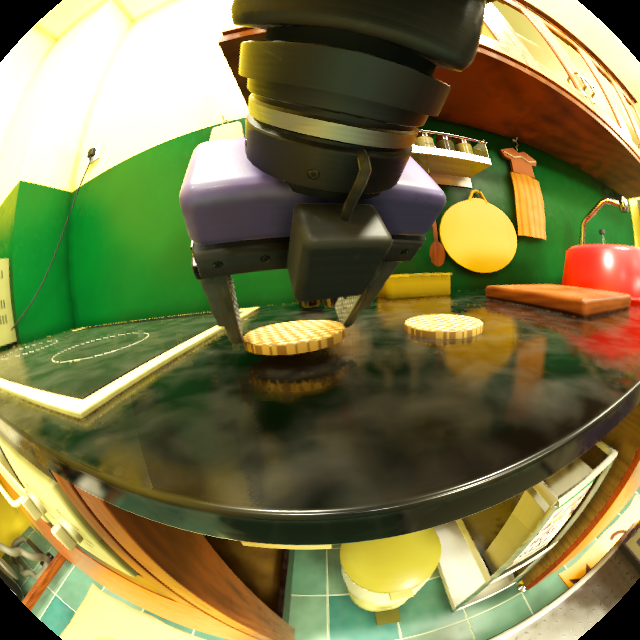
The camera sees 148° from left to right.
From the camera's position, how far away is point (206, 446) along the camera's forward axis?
0.088m

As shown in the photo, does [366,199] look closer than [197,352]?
Yes

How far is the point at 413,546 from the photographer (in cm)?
36.4

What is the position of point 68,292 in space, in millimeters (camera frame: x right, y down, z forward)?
(-1020, -112, 628)

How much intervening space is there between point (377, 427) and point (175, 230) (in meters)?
0.754

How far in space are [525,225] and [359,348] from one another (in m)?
0.813

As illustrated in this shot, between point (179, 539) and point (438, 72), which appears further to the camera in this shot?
point (438, 72)

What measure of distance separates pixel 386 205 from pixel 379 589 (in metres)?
0.636

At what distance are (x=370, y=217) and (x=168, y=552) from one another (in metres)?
0.268

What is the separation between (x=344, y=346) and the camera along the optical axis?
0.221 m

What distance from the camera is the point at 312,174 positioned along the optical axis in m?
0.064

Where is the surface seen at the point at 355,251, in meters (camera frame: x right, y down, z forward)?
(0.012, -0.022, 0.078)

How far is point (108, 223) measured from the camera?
0.601 meters

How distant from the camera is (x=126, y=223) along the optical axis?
23.79 inches

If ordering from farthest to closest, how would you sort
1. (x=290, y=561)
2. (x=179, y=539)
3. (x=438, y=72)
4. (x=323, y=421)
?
(x=290, y=561) > (x=438, y=72) > (x=179, y=539) > (x=323, y=421)

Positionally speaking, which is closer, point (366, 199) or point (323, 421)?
point (366, 199)

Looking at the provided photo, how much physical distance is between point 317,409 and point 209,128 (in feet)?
2.784

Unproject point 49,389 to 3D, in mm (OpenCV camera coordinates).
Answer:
(-222, 57, 109)

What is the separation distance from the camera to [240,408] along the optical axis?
0.399ft

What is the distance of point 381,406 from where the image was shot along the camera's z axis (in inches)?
4.47

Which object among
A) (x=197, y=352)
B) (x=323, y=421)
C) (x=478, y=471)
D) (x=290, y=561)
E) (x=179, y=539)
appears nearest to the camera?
(x=478, y=471)

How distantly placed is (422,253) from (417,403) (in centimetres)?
61.0

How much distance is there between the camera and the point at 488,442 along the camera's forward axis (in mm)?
71
